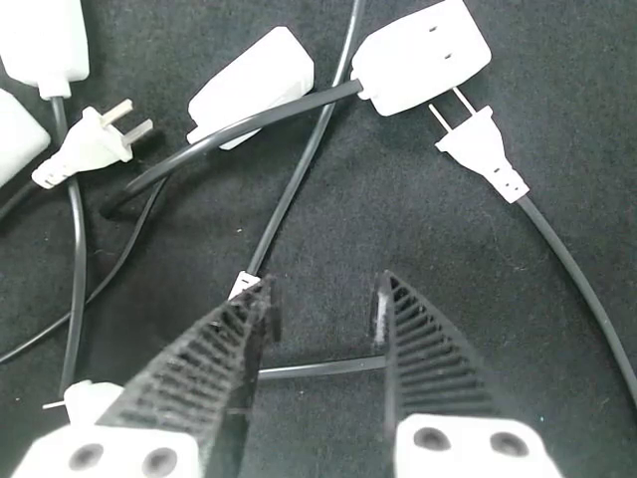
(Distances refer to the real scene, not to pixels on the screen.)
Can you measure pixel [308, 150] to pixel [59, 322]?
12.7cm
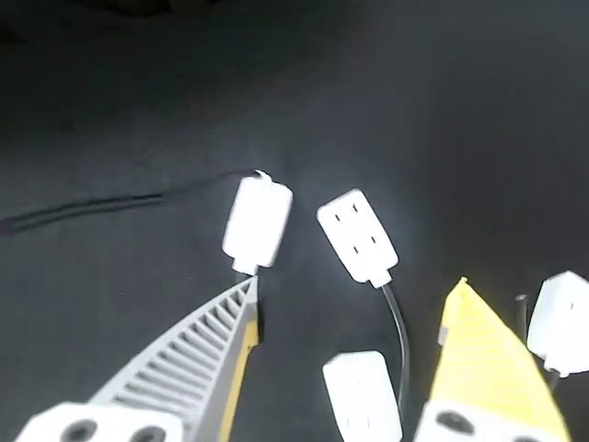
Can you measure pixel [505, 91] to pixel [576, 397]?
19.0cm
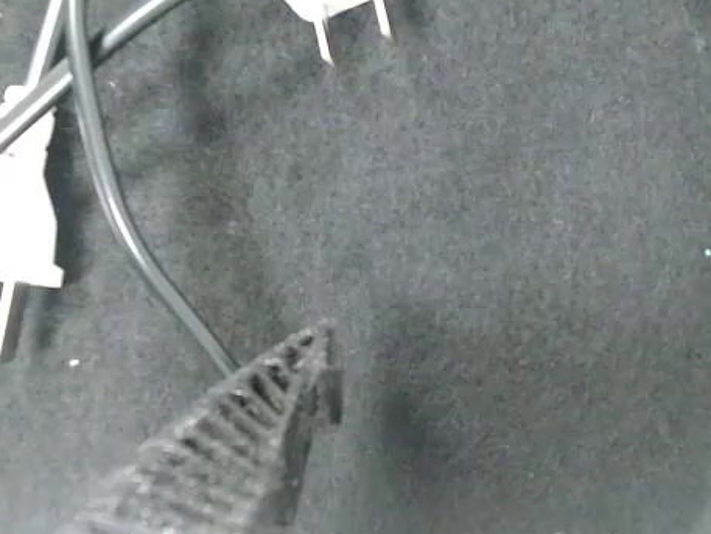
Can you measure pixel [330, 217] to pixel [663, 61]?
7.4cm
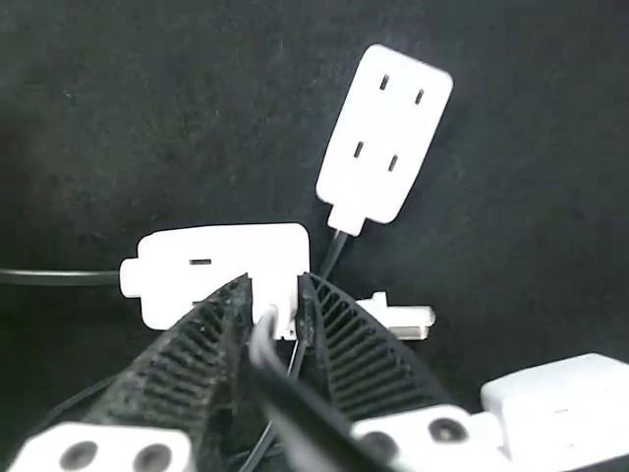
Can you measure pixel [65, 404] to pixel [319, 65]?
14.8cm
